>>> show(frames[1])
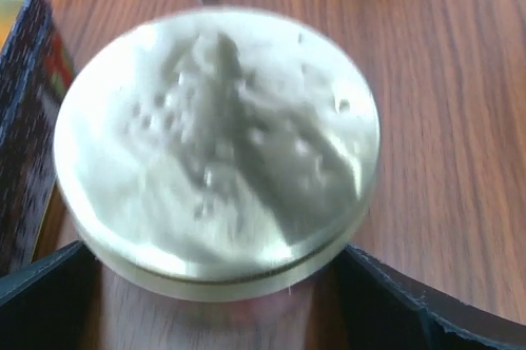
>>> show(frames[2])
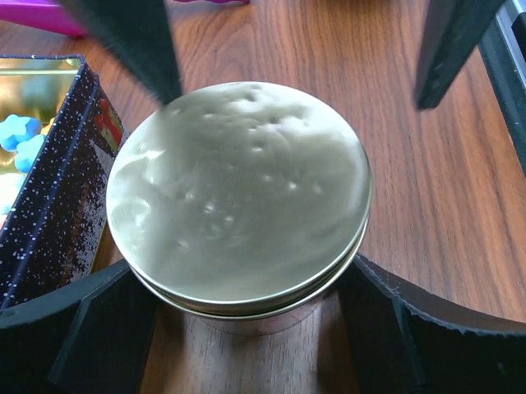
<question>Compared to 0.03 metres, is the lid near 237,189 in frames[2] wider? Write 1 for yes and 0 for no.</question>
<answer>1</answer>
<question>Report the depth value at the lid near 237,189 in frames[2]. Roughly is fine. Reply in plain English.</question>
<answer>Measured from the camera, the lid near 237,189 in frames[2] is 0.10 metres away.</answer>
